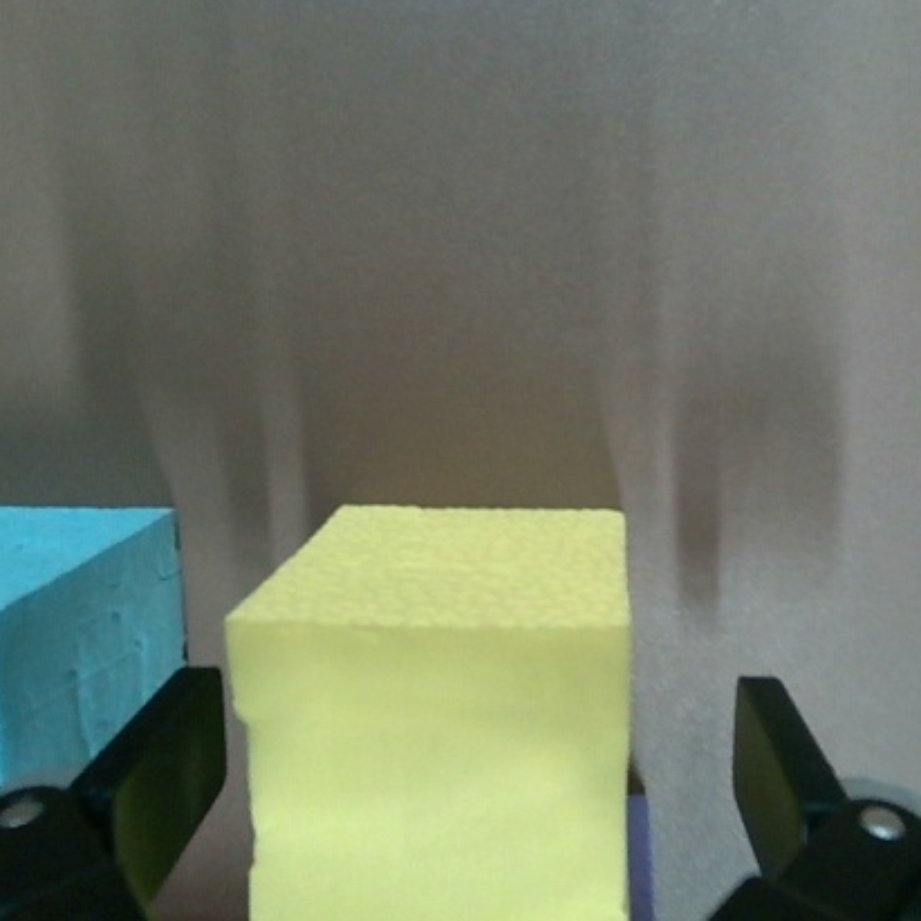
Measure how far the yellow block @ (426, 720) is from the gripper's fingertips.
It's 4.7 cm.
